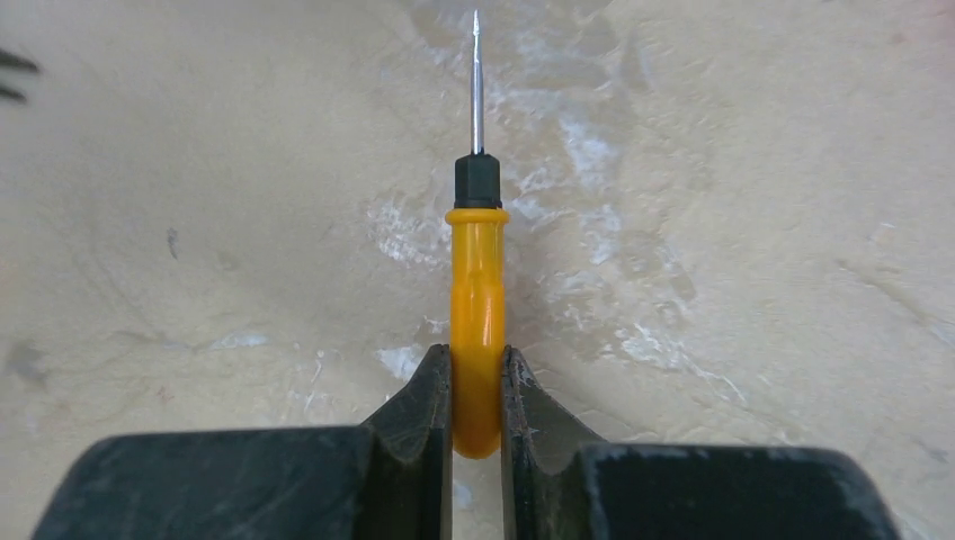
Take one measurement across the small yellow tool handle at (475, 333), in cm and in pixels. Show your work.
True size ~ 1.5 cm
Opposite edges: (451, 333), (503, 333)
Size in the image = 503 - 451 = 52 px
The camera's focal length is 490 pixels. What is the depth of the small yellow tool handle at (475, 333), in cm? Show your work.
Depth = focal length * true size / size in the image = 490 * 1.5 / 52 = 14.1 cm
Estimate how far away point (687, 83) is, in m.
0.178
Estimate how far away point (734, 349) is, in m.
0.165
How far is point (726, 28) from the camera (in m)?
0.178
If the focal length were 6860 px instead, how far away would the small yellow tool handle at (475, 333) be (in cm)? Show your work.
Depth = focal length * true size / size in the image = 6860 * 1.5 / 52 = 197.9 cm
